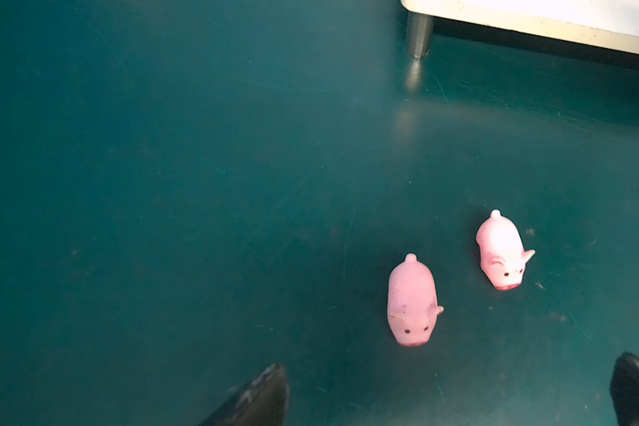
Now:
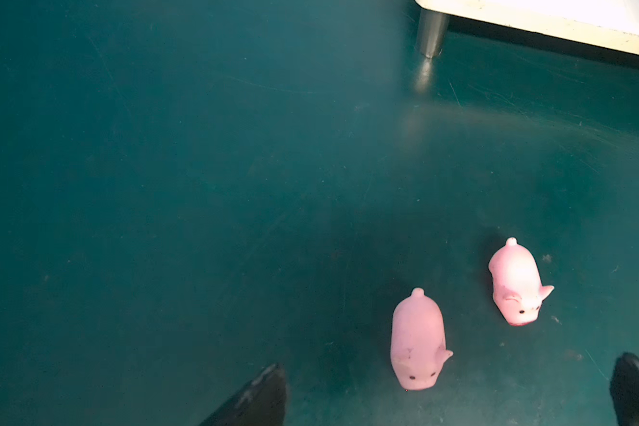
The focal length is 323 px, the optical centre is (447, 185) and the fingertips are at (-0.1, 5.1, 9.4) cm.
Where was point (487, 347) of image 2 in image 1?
[476, 310]
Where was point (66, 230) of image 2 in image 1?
[91, 212]
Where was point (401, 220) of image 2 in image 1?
[394, 199]
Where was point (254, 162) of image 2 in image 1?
[259, 151]
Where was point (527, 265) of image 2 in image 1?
[510, 233]
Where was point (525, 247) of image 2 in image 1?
[508, 219]
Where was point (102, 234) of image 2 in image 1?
[123, 215]
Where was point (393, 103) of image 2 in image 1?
[385, 98]
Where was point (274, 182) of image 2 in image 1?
[277, 168]
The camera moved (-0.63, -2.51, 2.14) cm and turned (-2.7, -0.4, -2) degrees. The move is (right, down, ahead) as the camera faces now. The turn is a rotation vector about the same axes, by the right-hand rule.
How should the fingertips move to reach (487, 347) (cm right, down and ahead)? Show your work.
Same point in image 1: (476, 310)
Lens distortion: small
Corrected for the turn = (476, 310) rotated by (2.7, 0.4, 2) degrees = (474, 294)
Parallax in y = 294 - 347 = -53 px
Pixels from centre = 294 - 185 = 109 px
Depth = (focal length × move down - pixels from centre × move ahead) / parallax = (323 × (-2.51) - 109 × 2.14) / (-53) = (-810.73 - 233.26) / (-53) = -1043.99 / (-53) = 19.7 cm
Right of the camera ≈ 2.4 cm
Down from the camera ≈ 9.1 cm
From the fingertips = (right, down, depth) - fingertips = (2.4, 9.1, 19.7) - (-0.1, 5.1, 9.4) = (2.5, 4.0, 10.3) cm
Between the fingers? no
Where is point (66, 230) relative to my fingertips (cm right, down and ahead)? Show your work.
Same point in image 1: (91, 212)
Lens distortion: small
Corrected for the turn = (91, 212) rotated by (2.7, 0.4, 2) degrees = (96, 184)
Parallax in y = 184 - 230 = -46 px
Pixels from centre = 184 - 185 = -1 px
Depth = (focal length × move down - pixels from centre × move ahead) / parallax = (323 × (-2.51) - (-1) × 2.14) / (-46) = (-810.73 - (-2.14)) / (-46) = -808.59 / (-46) = 17.6 cm
Right of the camera ≈ -20.8 cm
Down from the camera ≈ 2.2 cm
From the fingertips = (right, down, depth) - fingertips = (-20.8, 2.2, 17.6) - (-0.1, 5.1, 9.4) = (-20.7, -2.9, 8.2) cm
Between the fingers? no
